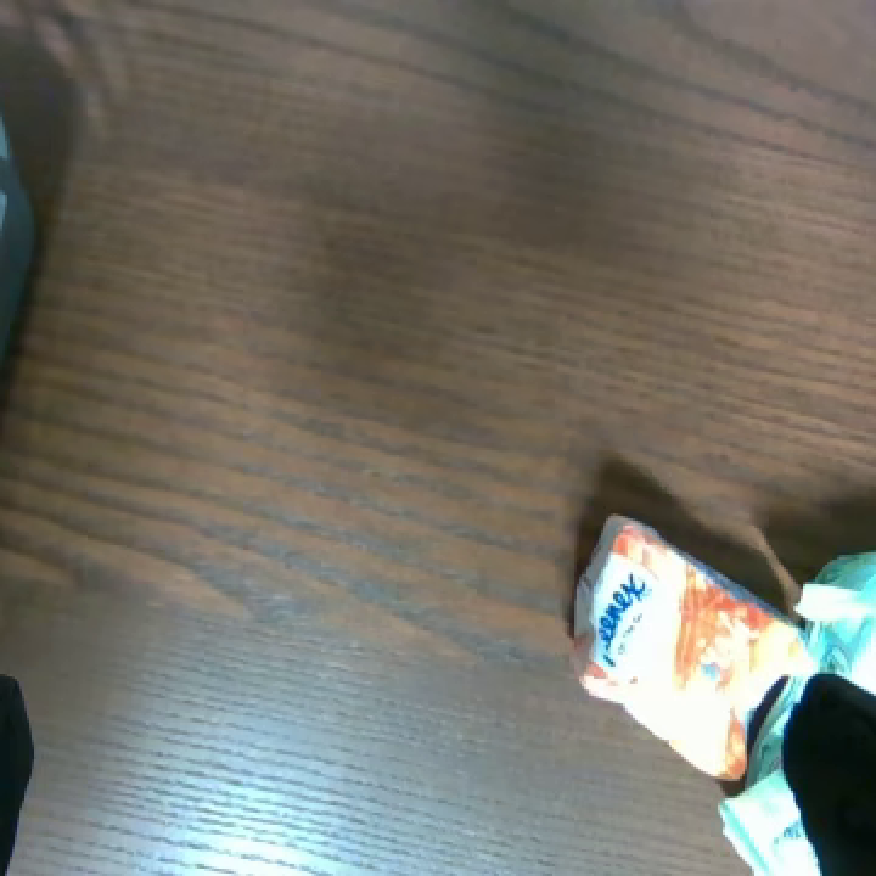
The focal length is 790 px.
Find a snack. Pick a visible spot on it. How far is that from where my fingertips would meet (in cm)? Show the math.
Where the fingertips would meet: at (398, 719), depth ≈ 9.5 cm
Snack: at (687, 648), depth ≈ 21.8 cm
Ahead = object depth − fingertip depth = 21.8 − 9.5 = 12.3 cm
Right of the fingertips ≈ 7.9 cm
Down from the fingertips ≈ 2.4 cm
Total distance = √(ahead² + right² + down²) = √(12.3² + 7.9² + 2.4²) = 14.8 cm
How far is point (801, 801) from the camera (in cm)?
9.2
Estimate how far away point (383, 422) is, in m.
0.263
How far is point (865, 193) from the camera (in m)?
0.274
